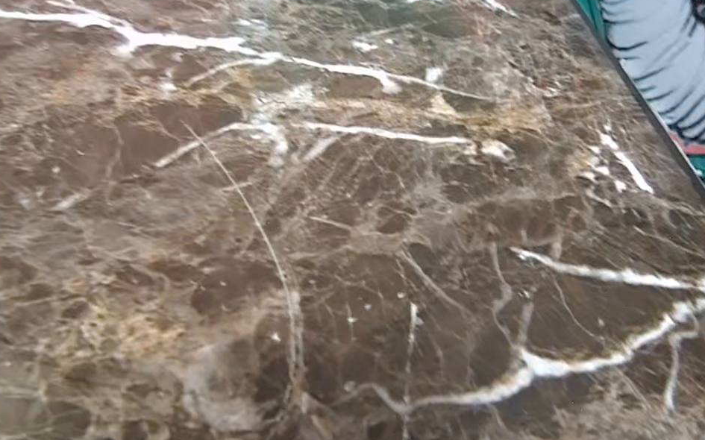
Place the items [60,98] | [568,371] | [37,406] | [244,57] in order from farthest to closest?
[244,57]
[60,98]
[568,371]
[37,406]

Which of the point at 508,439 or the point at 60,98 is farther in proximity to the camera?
the point at 60,98

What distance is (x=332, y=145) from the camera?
0.232 metres

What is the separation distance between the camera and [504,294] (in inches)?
7.98

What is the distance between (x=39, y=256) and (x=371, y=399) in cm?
12.5

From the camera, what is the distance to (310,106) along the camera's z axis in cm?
24.4

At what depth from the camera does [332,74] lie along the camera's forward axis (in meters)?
0.258

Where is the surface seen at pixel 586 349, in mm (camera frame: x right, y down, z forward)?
(90, 46, 196)

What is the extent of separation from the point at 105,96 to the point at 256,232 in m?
0.096

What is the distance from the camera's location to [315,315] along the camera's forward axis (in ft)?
0.612

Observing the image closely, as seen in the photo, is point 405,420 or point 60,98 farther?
point 60,98

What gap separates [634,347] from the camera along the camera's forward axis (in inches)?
7.83

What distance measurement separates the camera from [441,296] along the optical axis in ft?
0.651

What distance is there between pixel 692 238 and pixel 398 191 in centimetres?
14.3

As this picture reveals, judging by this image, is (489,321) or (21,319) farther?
(489,321)

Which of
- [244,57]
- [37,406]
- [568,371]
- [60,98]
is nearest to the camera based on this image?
[37,406]

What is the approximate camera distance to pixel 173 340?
17.4 centimetres

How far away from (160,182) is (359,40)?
135 millimetres

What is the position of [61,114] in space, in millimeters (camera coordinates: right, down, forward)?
(-125, -43, 217)

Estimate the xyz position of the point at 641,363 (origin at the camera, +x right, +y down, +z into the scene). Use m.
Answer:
(0.112, 0.051, 0.196)

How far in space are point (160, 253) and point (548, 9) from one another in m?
0.288

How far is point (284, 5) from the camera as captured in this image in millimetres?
284

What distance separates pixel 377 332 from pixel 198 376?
6.2 cm
